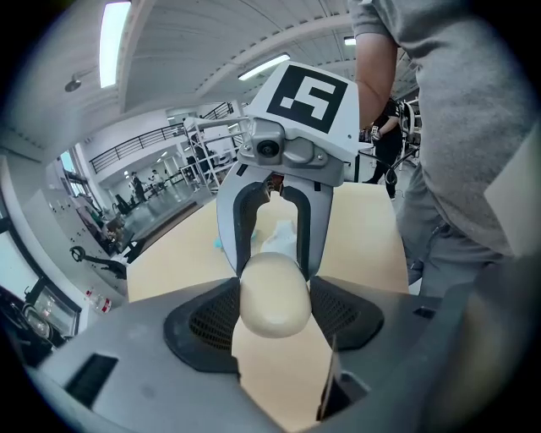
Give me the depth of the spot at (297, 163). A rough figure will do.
4 inches.
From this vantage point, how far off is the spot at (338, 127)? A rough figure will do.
3 inches.
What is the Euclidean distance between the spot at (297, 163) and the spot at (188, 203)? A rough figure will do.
138 inches.
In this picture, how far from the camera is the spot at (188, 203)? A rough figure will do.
112 inches.
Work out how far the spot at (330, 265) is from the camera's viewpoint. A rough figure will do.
12 inches.
